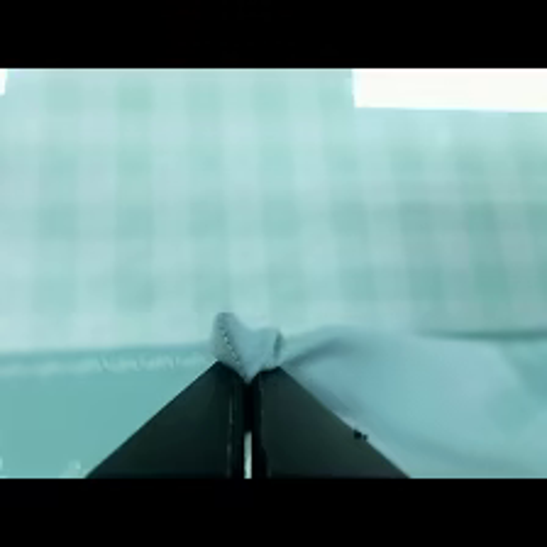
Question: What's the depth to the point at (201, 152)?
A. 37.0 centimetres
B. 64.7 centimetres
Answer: B. 64.7 centimetres

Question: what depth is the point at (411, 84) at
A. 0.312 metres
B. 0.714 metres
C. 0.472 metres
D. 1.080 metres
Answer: B. 0.714 metres

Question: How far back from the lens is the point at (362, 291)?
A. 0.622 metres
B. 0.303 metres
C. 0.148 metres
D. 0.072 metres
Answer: A. 0.622 metres

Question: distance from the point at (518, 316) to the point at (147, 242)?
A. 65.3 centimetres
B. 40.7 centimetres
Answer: B. 40.7 centimetres

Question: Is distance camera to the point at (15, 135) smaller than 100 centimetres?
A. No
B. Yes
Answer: B. Yes

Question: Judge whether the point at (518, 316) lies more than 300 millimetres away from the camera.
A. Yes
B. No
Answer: A. Yes

